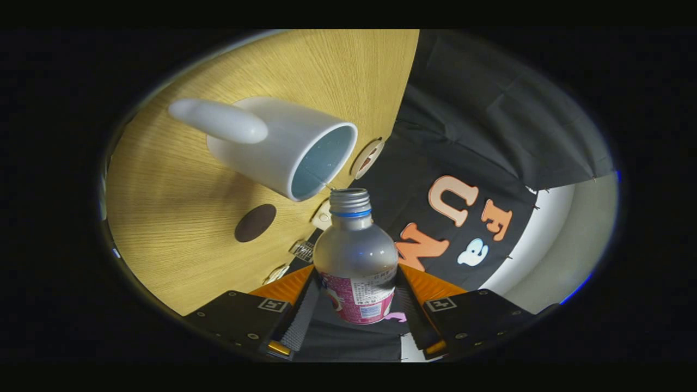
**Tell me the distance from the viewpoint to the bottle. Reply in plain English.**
10.8 cm or so.

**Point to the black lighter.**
I'd need a view that shows the black lighter, and this one doesn't.

